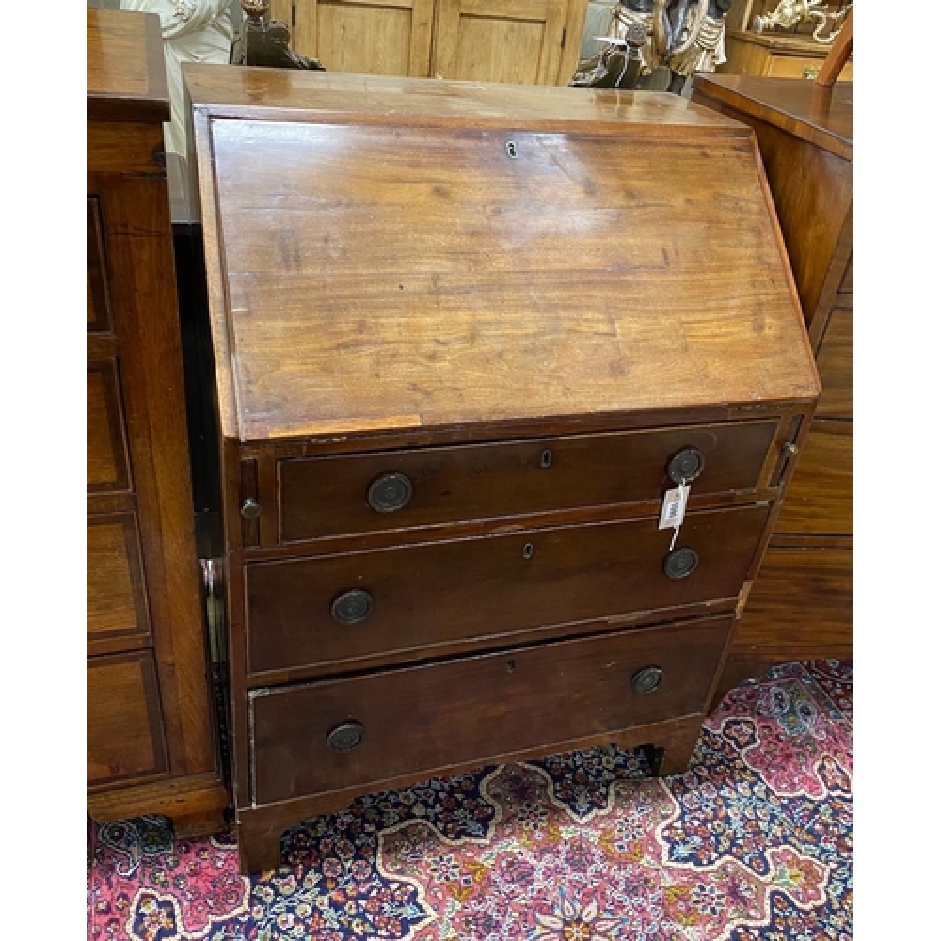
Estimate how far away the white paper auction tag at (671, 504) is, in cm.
128.0
